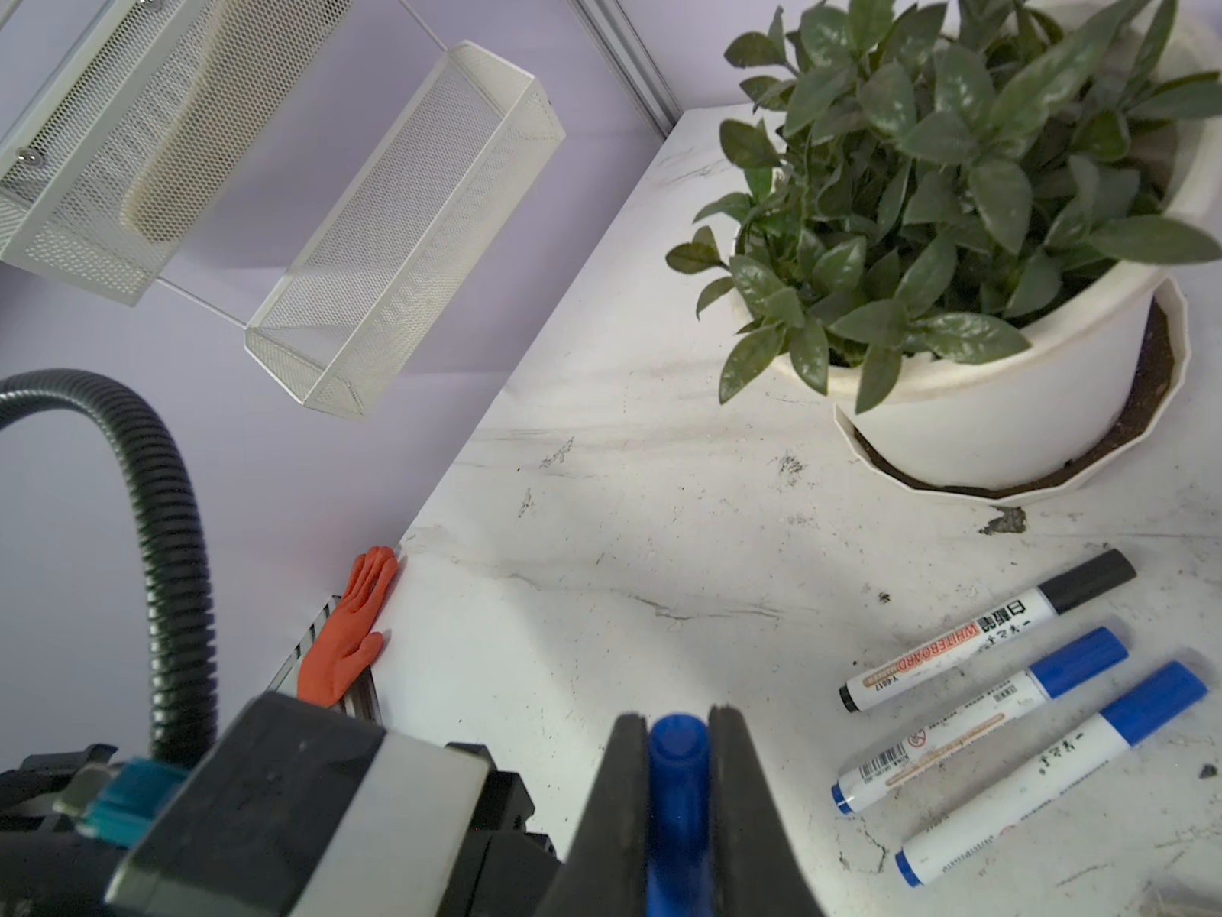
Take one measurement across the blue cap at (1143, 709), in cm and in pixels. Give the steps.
Physical size ≈ 3.4 cm
Opposite edges: (1116, 729), (1193, 674)
Size in pixels = √((1193 - 1116)² + (729 - 674)²) = 95 px
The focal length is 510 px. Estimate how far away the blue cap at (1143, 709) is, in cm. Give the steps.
Depth = focal length · physical size / size in pixels = 510 · 3.4 / 95 = 18.3 cm
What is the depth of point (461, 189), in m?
0.428
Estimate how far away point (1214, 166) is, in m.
0.139
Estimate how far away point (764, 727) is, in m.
0.288
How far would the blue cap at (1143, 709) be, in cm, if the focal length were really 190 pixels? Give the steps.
Depth = focal length · physical size / size in pixels = 190 · 3.4 / 95 = 6.8 cm
